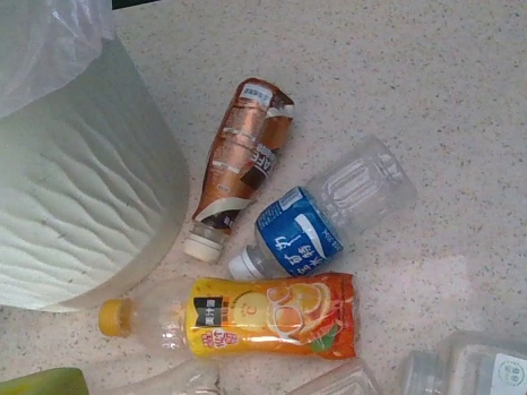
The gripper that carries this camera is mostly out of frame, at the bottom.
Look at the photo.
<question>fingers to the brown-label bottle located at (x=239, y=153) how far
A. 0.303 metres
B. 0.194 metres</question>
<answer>A. 0.303 metres</answer>
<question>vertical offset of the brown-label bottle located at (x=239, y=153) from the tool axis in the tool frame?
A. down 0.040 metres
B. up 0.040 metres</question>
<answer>A. down 0.040 metres</answer>
